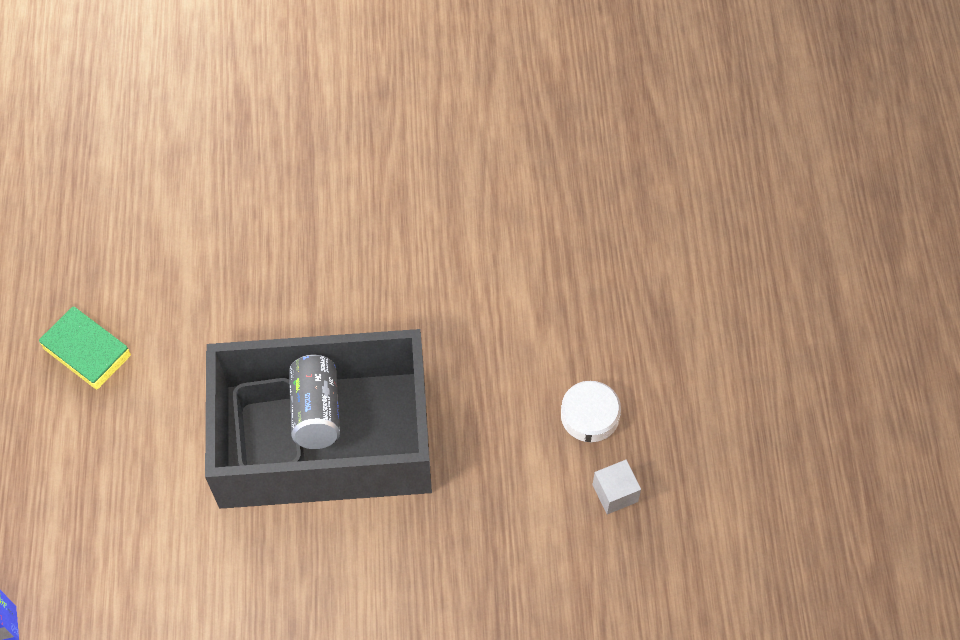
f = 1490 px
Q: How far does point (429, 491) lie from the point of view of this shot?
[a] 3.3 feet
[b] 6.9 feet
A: b
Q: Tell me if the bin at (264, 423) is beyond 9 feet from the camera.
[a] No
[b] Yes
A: a
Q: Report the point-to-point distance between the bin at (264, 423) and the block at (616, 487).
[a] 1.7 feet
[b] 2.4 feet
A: a
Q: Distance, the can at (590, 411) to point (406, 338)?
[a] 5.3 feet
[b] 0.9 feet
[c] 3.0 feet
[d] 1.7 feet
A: b
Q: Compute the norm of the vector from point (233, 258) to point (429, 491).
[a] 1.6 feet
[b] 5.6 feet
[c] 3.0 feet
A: a
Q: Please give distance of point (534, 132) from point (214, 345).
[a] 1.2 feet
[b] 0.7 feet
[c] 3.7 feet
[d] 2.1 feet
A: d
